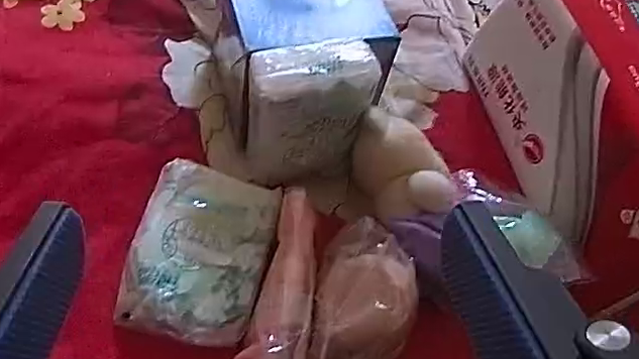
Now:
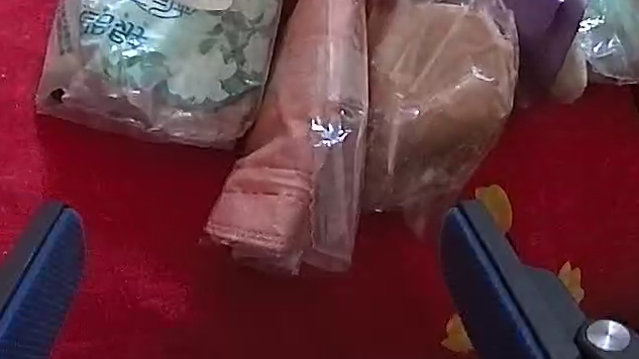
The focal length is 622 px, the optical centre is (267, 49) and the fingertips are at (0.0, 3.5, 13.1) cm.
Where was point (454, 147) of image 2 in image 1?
[364, 349]
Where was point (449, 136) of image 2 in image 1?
[359, 343]
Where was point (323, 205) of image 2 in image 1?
out of view
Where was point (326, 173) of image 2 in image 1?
out of view
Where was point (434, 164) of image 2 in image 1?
out of view
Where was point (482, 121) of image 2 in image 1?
[381, 333]
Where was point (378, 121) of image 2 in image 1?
[316, 333]
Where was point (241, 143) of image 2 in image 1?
[239, 345]
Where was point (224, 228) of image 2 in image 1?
out of view
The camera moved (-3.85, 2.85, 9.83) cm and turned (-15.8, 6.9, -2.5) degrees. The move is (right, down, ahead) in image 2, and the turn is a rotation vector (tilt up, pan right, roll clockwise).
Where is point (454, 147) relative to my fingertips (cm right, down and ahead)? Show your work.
Same point in image 1: (364, 349)
Lens distortion: noticeable, but triangulation still works here
With the camera's turn undone = (364, 349) rotated by (15.8, -6.9, 2.5) degrees = (275, 158)
Parallax in x = 275 - 454 = -179 px
Pixels from centre = 275 - 267 = 8 px
Depth = (focal length * move right - pixels from centre * move ahead) / parallax = (622 * (-3.85) - 8 * 9.83) / (-179) = (-2394.7 - 78.64) / (-179) = -2473.34 / (-179) = 13.8 cm
Right of the camera ≈ 4.3 cm
Down from the camera ≈ 2.3 cm
Offset = (right, down, depth) - fingertips = (4.3, 2.3, 13.8) - (0.0, 3.5, 13.1) = (4.3, -1.2, 0.7) cm
Between the fingers? maybe
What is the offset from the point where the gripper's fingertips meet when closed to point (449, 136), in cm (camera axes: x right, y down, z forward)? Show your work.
Same point in image 1: (359, 343)
Lens distortion: noticeable, but triangulation still works here
With the camera's turn undone = (359, 343) rotated by (15.8, -6.9, 2.5) degrees = (270, 153)
Parallax in x = 270 - 449 = -179 px
Pixels from centre = 270 - 267 = 3 px
Depth = (focal length * move right - pixels from centre * move ahead) / parallax = (622 * (-3.85) - 3 * 9.83) / (-179) = (-2394.7 - 29.49) / (-179) = -2424.19 / (-179) = 13.5 cm
Right of the camera ≈ 4.1 cm
Down from the camera ≈ 2.0 cm
Offset = (right, down, depth) - fingertips = (4.1, 2.0, 13.5) - (0.0, 3.5, 13.1) = (4.1, -1.5, 0.4) cm
Between the fingers? maybe
